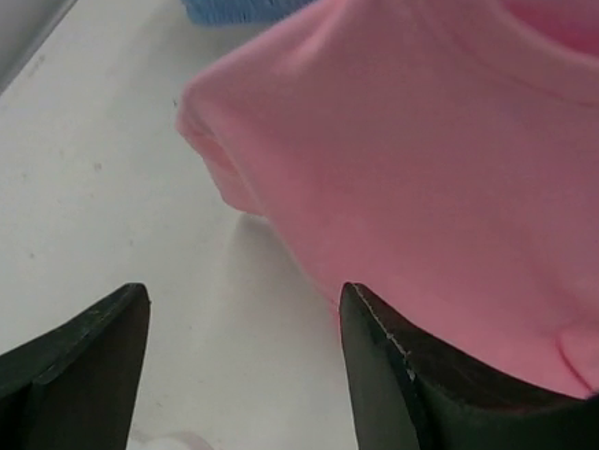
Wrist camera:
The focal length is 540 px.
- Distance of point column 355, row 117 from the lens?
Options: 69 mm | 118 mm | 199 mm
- 199 mm
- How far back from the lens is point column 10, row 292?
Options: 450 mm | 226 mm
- 450 mm
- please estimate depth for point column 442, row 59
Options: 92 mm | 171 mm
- 171 mm
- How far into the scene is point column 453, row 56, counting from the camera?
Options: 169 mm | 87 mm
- 169 mm
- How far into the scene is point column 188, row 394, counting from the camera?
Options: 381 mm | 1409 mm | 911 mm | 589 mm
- 381 mm
